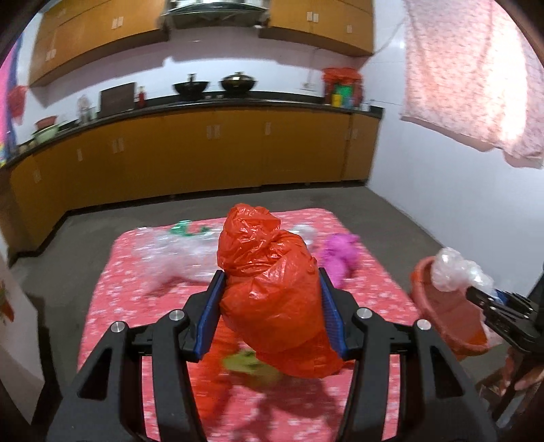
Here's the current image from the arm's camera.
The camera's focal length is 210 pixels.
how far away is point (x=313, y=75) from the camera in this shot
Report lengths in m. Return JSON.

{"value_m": 1.80}

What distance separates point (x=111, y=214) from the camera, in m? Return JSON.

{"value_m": 1.36}

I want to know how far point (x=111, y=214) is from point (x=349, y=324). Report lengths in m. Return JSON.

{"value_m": 1.87}

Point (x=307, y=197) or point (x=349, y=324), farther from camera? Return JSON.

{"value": "point (x=307, y=197)"}

